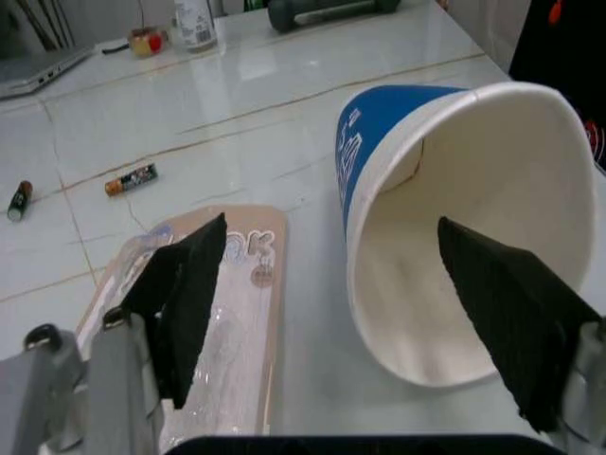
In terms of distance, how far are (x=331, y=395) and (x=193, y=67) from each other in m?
0.450

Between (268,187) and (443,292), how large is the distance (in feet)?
0.453

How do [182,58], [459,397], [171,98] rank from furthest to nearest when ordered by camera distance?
[182,58], [171,98], [459,397]

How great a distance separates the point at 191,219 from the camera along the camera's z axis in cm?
22.6

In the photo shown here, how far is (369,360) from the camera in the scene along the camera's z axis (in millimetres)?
141

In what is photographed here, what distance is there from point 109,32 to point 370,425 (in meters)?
2.811

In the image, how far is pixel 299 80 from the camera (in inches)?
14.62

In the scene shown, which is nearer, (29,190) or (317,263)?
(317,263)

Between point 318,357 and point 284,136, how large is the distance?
0.182 metres

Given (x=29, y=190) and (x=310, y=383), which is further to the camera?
(x=29, y=190)

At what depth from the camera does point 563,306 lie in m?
0.077

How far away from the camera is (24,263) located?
0.752 feet

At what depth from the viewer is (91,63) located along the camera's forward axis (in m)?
0.601

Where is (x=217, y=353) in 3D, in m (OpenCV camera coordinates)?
(-0.041, 0.048, 0.155)

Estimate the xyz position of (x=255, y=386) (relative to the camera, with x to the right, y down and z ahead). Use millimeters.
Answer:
(-20, 55, 141)

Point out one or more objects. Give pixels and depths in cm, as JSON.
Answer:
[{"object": "cup", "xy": [402, 251], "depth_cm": 17.6}, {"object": "wrapper", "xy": [232, 284], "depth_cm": 18.3}]

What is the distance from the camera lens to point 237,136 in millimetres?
305

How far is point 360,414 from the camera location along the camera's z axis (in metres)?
0.127
